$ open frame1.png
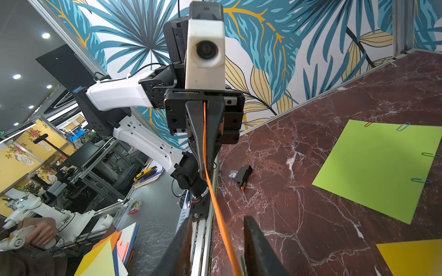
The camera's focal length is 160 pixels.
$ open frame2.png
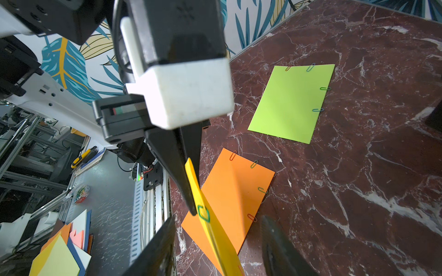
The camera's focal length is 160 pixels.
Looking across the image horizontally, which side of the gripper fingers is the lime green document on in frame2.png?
right
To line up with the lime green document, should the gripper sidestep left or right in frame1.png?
right
